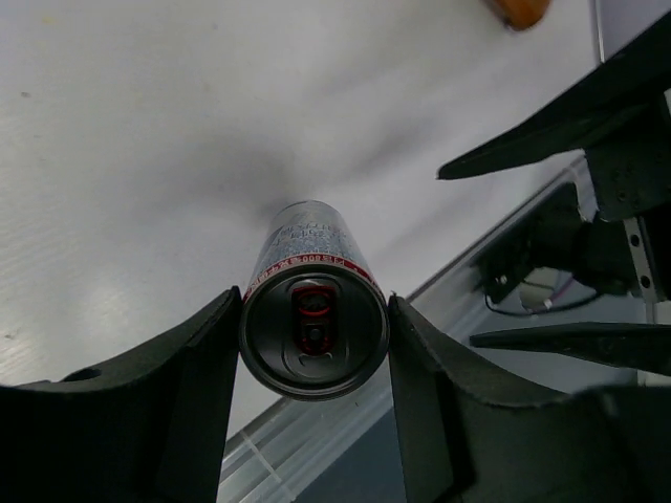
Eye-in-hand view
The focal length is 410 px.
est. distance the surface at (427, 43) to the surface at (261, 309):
34.1 centimeters.
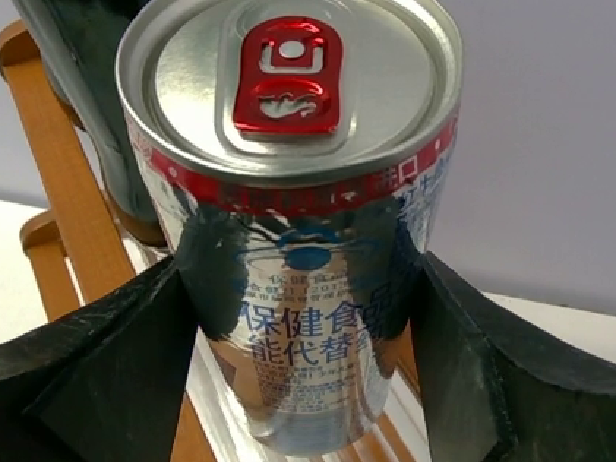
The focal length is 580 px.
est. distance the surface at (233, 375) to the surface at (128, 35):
8.0 centimeters.
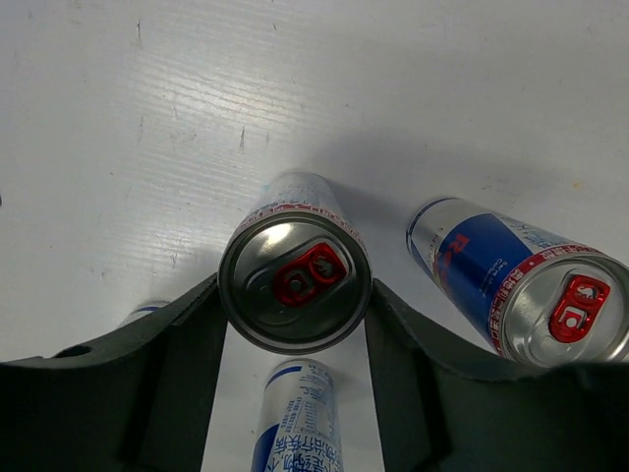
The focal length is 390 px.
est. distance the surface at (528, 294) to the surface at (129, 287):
24.4 centimeters.
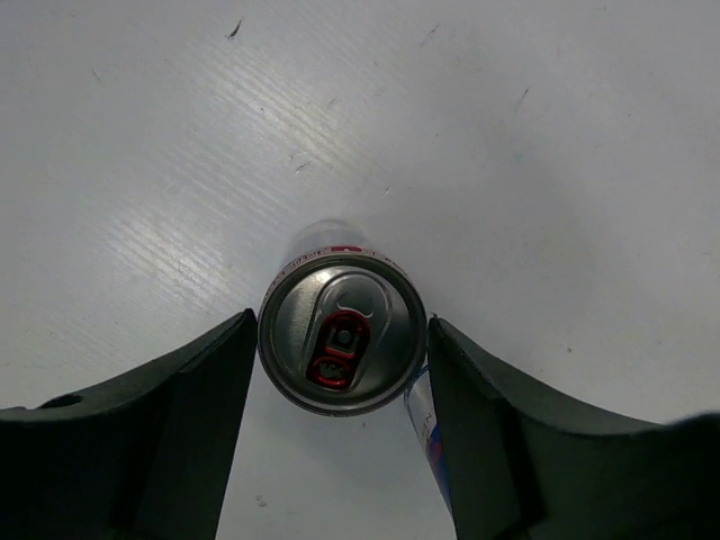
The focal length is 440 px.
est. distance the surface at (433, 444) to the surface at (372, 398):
9.2 centimeters.
